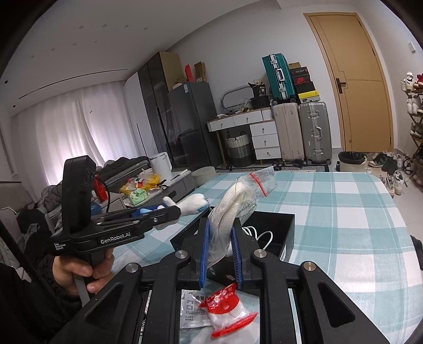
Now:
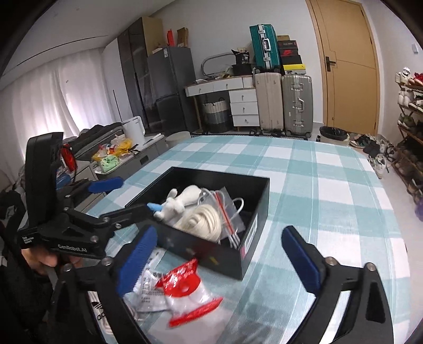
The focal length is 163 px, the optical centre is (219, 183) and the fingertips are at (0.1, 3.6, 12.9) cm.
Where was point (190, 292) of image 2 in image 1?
[230, 309]
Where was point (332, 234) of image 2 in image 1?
[349, 256]
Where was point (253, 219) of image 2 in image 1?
[282, 250]
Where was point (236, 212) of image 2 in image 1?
[267, 243]
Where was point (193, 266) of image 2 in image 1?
[232, 288]
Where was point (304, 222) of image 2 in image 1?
[325, 249]
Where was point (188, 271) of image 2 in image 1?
[228, 293]
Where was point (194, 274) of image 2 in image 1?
[234, 294]
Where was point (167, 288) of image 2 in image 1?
[211, 307]
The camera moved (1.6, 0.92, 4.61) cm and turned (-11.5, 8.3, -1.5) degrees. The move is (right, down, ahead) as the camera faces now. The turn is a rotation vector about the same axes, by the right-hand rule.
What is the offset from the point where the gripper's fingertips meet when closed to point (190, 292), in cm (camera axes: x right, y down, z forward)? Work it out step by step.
In image 1: (230, 309)
Lens distortion: too large to triangulate
Estimated depth ~ 14.0 cm
Right of the camera ~ -3.0 cm
Down from the camera ~ 11.4 cm
Offset = (right, down, depth) - fingertips = (-3.0, 11.4, 14.0) - (0.1, 3.6, 12.9) = (-3.1, 7.8, 1.1) cm
Would closing now pinch that exact spot? no
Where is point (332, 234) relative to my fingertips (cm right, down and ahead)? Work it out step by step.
In image 1: (349, 256)
Lens distortion: too large to triangulate
Estimated depth ~ 19.3 cm
Right of the camera ~ 17.1 cm
Down from the camera ~ 7.7 cm
Offset = (right, down, depth) - fingertips = (17.1, 7.7, 19.3) - (0.1, 3.6, 12.9) = (17.0, 4.1, 6.4) cm
Would closing now pinch that exact spot? no
